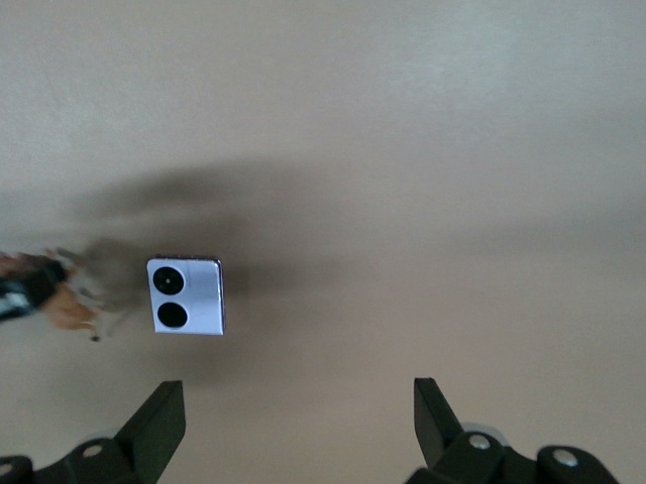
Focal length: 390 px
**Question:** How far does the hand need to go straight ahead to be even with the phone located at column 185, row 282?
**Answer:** I'd say 23.7 centimetres.

